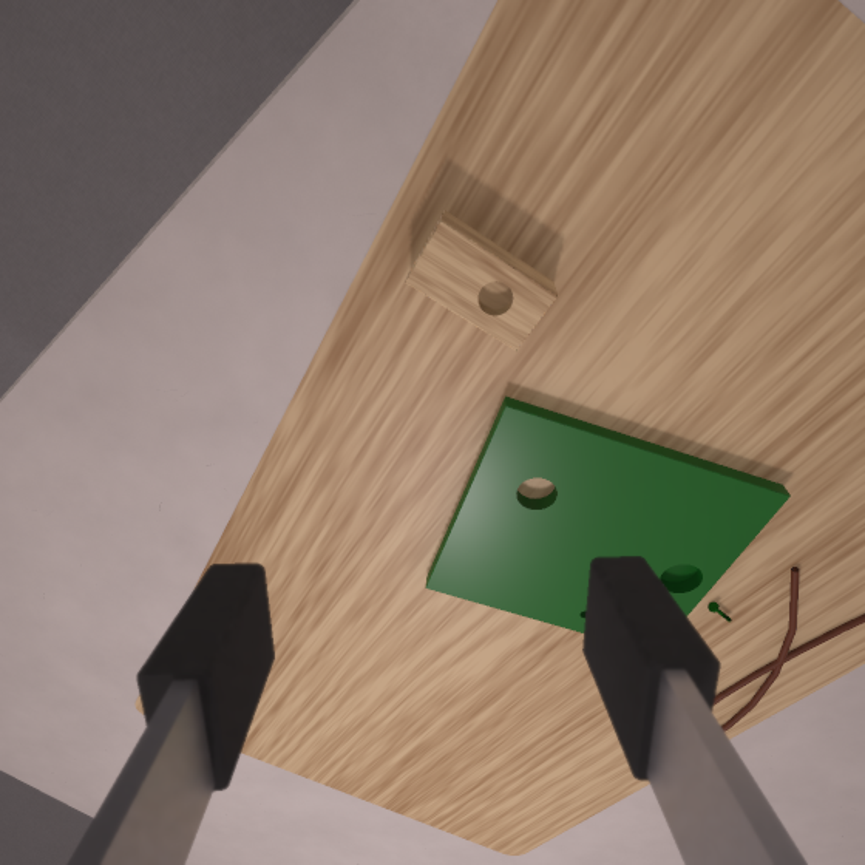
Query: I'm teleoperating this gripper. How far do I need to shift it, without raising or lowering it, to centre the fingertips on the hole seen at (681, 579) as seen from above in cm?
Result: 22.9cm
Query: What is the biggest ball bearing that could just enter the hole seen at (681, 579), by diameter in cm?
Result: 2.6cm
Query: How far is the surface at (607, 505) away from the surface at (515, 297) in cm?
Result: 14.3cm
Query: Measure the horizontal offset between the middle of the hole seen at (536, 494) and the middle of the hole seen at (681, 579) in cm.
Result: 11.4cm
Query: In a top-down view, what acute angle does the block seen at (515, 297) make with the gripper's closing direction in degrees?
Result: 31°
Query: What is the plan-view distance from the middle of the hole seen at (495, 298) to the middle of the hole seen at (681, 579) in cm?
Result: 22.2cm
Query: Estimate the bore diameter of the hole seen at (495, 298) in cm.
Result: 1.6cm
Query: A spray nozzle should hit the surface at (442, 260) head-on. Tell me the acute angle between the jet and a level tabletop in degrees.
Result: 90°
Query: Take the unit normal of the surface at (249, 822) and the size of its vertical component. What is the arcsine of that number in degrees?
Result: 90°
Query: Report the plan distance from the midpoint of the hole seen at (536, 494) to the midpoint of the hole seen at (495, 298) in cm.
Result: 12.5cm
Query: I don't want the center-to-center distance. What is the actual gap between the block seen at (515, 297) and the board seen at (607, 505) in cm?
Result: 3.6cm
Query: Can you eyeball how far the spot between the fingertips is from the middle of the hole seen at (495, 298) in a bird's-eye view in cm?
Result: 1.3cm
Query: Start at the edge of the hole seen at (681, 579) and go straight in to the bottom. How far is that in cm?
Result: 1.0cm
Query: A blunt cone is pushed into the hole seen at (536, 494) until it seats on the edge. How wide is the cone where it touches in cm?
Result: 2.4cm
